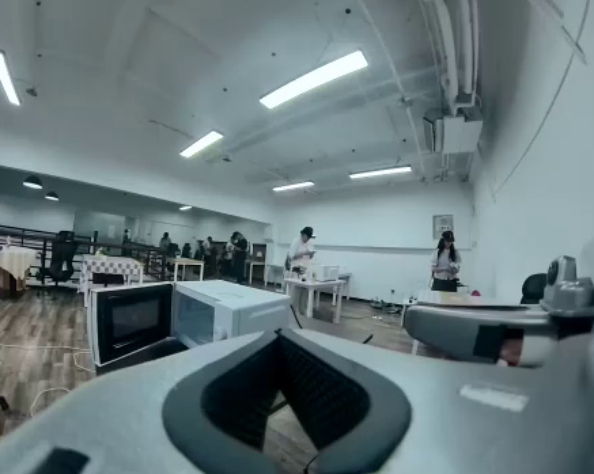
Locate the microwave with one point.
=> (231, 311)
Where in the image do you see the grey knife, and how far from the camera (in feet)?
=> I don't see a grey knife.
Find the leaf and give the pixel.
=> I can't spot any leaf.
